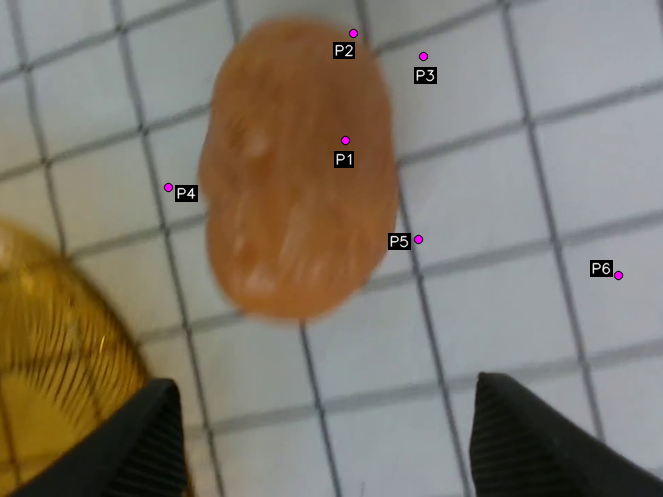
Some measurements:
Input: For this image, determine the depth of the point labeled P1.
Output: About 179 mm
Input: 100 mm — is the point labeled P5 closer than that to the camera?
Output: No
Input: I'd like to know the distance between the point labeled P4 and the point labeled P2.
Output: About 93 mm
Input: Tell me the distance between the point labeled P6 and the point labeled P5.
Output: About 67 mm
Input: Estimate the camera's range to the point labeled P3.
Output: About 229 mm
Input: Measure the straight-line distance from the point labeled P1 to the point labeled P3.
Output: About 69 mm
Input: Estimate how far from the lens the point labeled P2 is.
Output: About 233 mm
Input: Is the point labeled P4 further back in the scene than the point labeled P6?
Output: Yes
